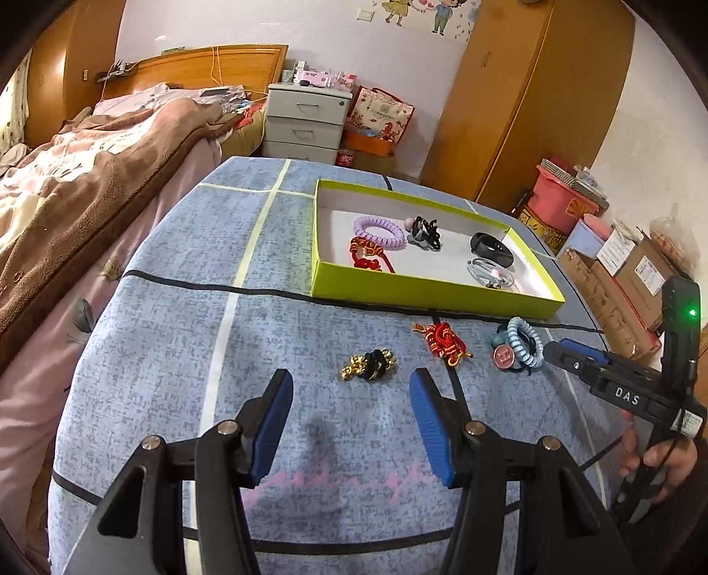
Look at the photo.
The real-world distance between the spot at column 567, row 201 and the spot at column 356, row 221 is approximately 105.4 centimeters.
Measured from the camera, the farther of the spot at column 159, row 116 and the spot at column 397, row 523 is the spot at column 159, row 116.
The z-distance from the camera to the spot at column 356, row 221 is 27.0 centimeters.
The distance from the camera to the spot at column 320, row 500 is 10.7 centimeters.
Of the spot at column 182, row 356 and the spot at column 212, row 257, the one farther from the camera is the spot at column 212, row 257.
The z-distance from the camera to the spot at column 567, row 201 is 77.3 centimeters.
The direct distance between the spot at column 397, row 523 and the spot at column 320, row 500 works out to 4.2 centimeters.
